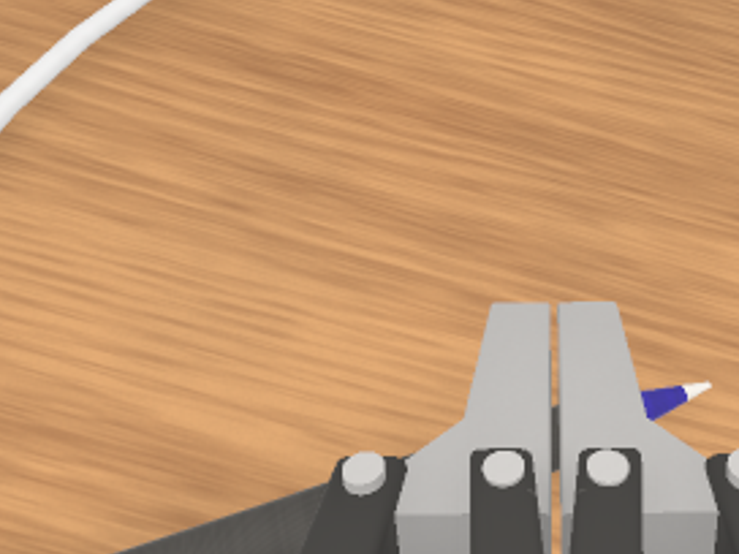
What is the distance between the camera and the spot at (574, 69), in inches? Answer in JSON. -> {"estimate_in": 7.5}
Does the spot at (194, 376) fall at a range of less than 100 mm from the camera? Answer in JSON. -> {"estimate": false}
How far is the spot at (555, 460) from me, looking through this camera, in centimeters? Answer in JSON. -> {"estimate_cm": 14.6}
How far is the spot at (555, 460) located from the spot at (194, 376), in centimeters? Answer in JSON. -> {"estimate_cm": 6.6}
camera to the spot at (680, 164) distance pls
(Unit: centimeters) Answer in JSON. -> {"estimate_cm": 17.9}
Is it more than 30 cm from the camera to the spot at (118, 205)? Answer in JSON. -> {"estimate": false}
